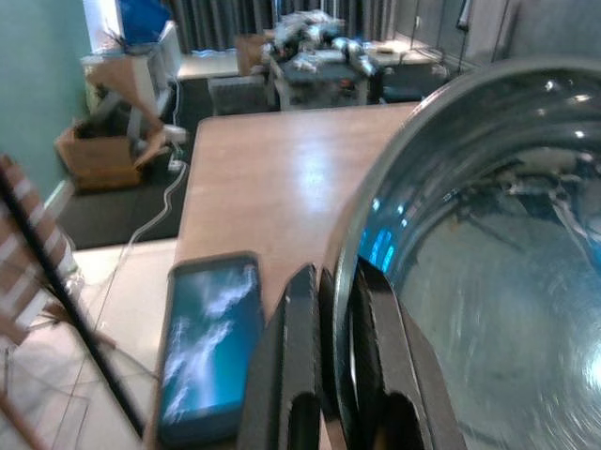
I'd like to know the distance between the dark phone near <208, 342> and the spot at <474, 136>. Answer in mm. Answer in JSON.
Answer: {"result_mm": 197}
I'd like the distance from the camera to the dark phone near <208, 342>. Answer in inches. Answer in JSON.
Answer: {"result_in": 9.6}
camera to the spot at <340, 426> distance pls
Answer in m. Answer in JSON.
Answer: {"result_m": 0.074}
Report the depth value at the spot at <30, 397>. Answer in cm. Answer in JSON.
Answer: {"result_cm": 95.4}
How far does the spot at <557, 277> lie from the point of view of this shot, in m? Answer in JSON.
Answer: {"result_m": 0.130}
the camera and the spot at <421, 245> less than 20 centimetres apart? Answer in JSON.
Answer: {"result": true}
